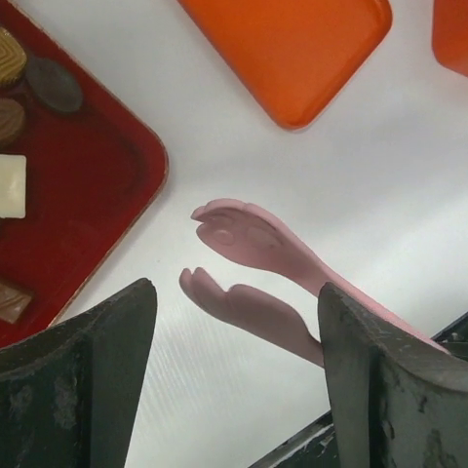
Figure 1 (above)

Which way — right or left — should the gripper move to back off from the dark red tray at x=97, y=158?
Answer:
right
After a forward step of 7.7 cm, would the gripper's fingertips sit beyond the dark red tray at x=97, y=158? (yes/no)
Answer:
no
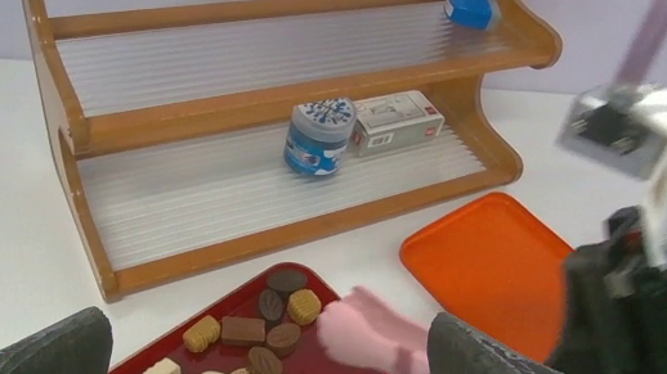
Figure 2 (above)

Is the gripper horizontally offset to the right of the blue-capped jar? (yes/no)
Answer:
no
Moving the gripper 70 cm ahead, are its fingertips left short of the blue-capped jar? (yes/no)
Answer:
no
